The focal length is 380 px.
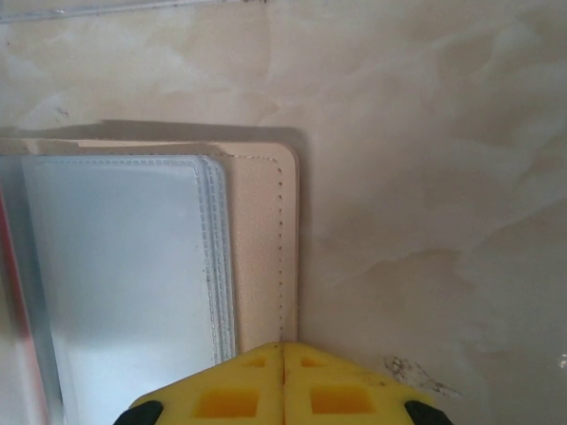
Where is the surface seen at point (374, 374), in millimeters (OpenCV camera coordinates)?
(18, 32, 72)

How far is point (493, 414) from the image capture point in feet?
0.257

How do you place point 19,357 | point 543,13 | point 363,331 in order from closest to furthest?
point 543,13
point 363,331
point 19,357

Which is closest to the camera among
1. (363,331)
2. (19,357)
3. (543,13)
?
(543,13)

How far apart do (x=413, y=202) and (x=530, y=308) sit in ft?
0.100

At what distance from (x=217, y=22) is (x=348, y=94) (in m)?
0.034

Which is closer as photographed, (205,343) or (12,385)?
(205,343)

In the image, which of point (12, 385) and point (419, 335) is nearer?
point (419, 335)

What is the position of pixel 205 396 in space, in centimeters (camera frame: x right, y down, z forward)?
(-1.4, 3.4, 6.9)

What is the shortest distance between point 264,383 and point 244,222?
3.7 centimetres

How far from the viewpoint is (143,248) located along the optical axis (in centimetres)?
9.4

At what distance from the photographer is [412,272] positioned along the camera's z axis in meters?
0.079

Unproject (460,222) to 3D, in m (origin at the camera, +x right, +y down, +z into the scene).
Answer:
(0.035, 0.002, 0.073)

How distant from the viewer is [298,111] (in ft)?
0.266

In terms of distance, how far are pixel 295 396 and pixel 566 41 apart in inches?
2.97

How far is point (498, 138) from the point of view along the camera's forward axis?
6.8cm

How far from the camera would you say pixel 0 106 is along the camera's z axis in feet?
0.377

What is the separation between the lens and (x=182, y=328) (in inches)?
3.78

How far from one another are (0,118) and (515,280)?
147mm

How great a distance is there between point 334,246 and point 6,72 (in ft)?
0.359

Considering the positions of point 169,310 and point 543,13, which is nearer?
point 543,13

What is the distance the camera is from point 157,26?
89 millimetres

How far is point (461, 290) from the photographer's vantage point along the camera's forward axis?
7.6 cm
